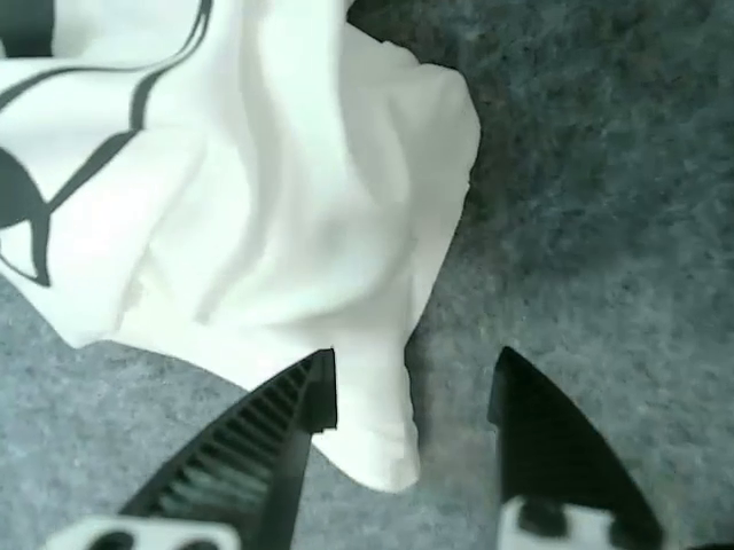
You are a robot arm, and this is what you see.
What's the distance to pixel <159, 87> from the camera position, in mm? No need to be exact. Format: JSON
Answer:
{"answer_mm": 89}
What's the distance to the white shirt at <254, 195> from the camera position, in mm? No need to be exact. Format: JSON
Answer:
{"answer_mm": 106}
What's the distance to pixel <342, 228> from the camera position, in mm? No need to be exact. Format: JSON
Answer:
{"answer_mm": 105}
